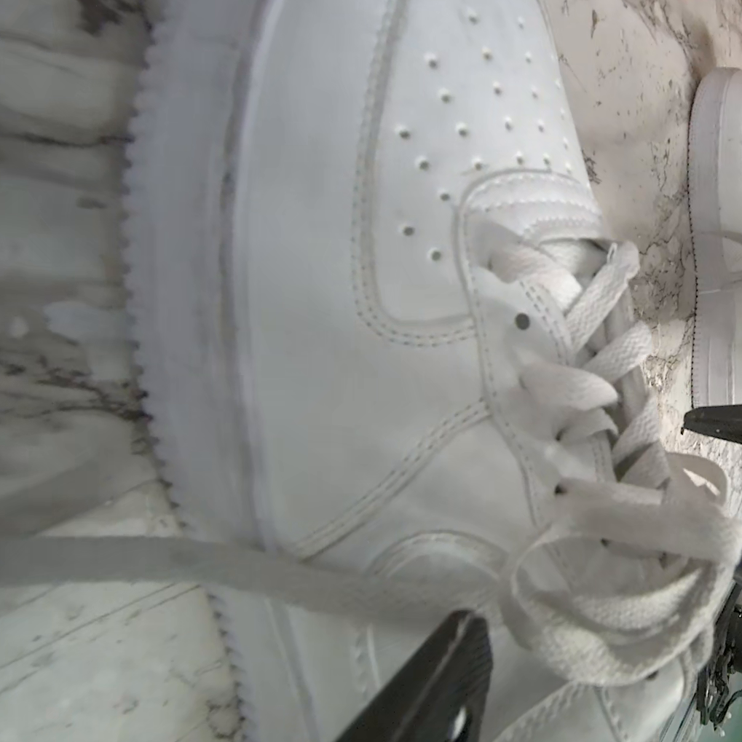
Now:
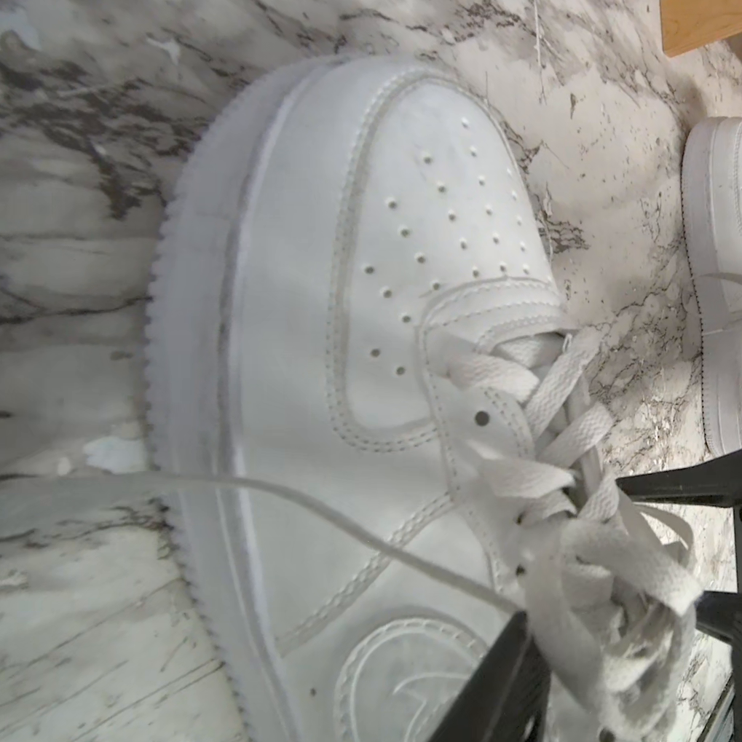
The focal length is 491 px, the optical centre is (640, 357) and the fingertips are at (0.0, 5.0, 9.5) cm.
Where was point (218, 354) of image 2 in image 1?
[221, 210]
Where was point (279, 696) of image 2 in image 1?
[278, 615]
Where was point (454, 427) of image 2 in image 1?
[492, 326]
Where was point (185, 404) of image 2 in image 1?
[176, 267]
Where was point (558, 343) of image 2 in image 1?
[599, 254]
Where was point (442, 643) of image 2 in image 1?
[472, 563]
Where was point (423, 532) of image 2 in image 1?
[455, 440]
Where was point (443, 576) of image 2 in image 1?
[475, 490]
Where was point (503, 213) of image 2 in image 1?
[548, 101]
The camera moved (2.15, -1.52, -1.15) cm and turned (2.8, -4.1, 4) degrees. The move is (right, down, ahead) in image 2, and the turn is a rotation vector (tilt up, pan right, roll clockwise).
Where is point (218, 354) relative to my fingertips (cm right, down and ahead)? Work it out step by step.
Same point in image 1: (221, 210)
Lens distortion: small, but non-square pixels can throw off triangulation
Depth: about 10.7 cm
Right of the camera = (x - centre x) * depth / focal length = (218 - 640) * 10.7 / 491 = -9.2 cm
Down from the camera = (y - centre y) * depth / focal length = (354 - 357) * 10.7 / 491 = -0.1 cm
Offset = (right, down, depth) - fingertips = (-9.2, -0.1, 10.7) - (0.0, 5.0, 9.5) = (-9.2, -5.1, 1.2) cm
Between the fingers? no
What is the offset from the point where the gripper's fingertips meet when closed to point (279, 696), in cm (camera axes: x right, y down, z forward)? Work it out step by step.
Same point in image 1: (278, 615)
Lens distortion: small
With the camera's turn undone = (278, 615) rotated by (-2.8, 4.1, -4) degrees = (339, 656)
Shift in x = 339 - 279 = 60 px
Pixels from centre = 339 - 640 = -301 px
Depth = (focal length * move right - pixels from centre * move ahead) / shift = (491 * 2.15 - (-301) * (-1.15)) / 60 = (1055.65 - 346.15) / 60 = 709.5 / 60 = 11.8 cm
Right of the camera: about -8.7 cm
Down from the camera: about 7.6 cm
Offset = (right, down, depth) - fingertips = (-8.7, 7.6, 11.8) - (0.0, 5.0, 9.5) = (-8.7, 2.6, 2.3) cm
Between the fingers? no
